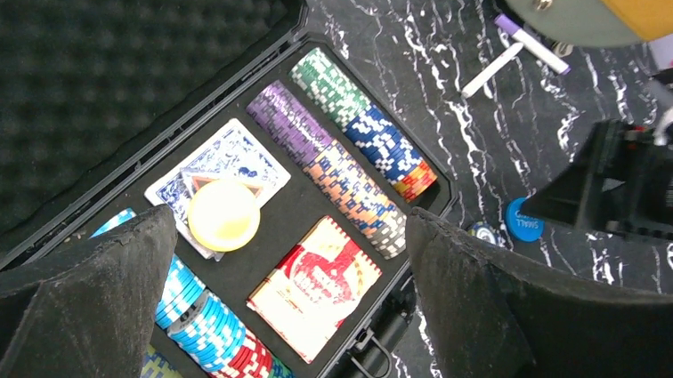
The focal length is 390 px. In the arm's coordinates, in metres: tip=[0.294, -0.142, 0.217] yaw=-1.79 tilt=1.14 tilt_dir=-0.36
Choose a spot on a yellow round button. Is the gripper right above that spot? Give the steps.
Yellow round button: pixel (225, 211)
Going straight down, the gripper lands at: (235, 234)
Offset right in the image ≈ -0.008 m
Offset up in the image ≈ 0.017 m
Image right, in the arm's axes = (cos(yaw), sin(yaw)) = (cos(-1.79), sin(-1.79)) = (-0.217, -0.976)
Image up, in the arm's axes = (-sin(yaw), cos(yaw)) = (0.976, -0.217)
Move = offset right · image right + offset up · image up = -0.008 · (-0.217, -0.976) + 0.017 · (0.976, -0.217) = (0.018, 0.004) m
Target = tip + move = (0.294, -0.142) + (0.018, 0.004) = (0.312, -0.138) m
Length of the move = √(0.018² + 0.004²) = 0.018 m
Lined up (within 0.02 m)? 0.018 < 0.02, so yes
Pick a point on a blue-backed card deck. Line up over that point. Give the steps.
Blue-backed card deck: pixel (232, 156)
Going straight down, the gripper lands at: (235, 234)
Offset right in the image ≈ -0.002 m
Offset up in the image ≈ 0.061 m
Image right, in the arm's axes = (cos(yaw), sin(yaw)) = (cos(-1.79), sin(-1.79)) = (-0.217, -0.976)
Image up, in the arm's axes = (-sin(yaw), cos(yaw)) = (0.976, -0.217)
Move = offset right · image right + offset up · image up = -0.002 · (-0.217, -0.976) + 0.061 · (0.976, -0.217) = (0.060, -0.011) m
Target = tip + move = (0.294, -0.142) + (0.060, -0.011) = (0.354, -0.153) m
Length of the move = √(0.060² + (-0.011)²) = 0.061 m
Lined up already (within 0.02 m)? 0.061 ≥ 0.02, so no
